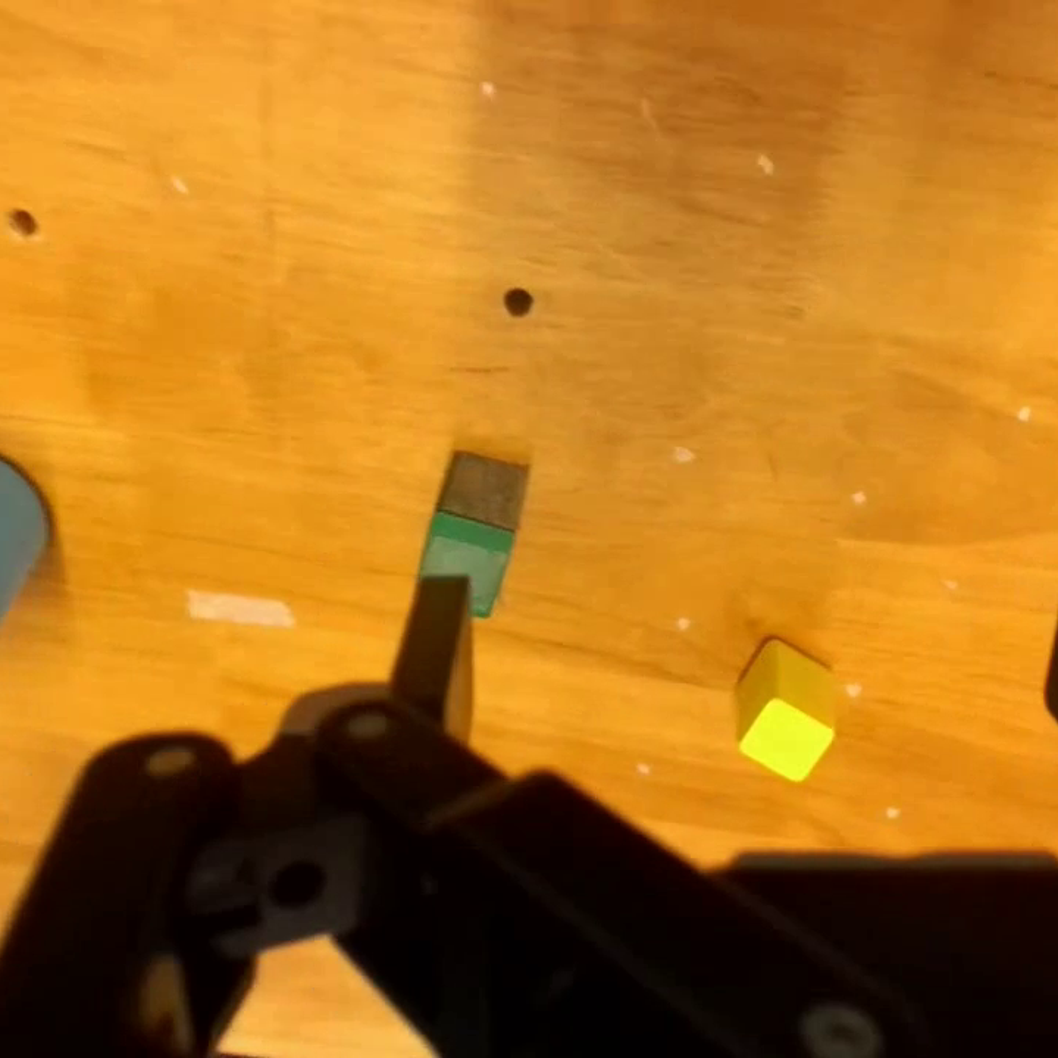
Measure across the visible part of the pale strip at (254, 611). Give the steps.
Actual size ≈ 4.2 cm
Edges: (187, 604), (294, 616)
Size in the image = √((294 - 187)² + (616 - 604)²) = 108 px
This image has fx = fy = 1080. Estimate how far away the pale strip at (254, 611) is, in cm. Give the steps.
Distance from the camera = focal length · actual size / size in the image = 1080 · 4.2 / 108 = 42.0 cm
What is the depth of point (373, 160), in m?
0.330
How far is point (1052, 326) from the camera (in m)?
0.340
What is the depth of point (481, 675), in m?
0.429
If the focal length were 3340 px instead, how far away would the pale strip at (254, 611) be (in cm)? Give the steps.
Distance from the camera = focal length · actual size / size in the image = 3340 · 4.2 / 108 = 129.9 cm
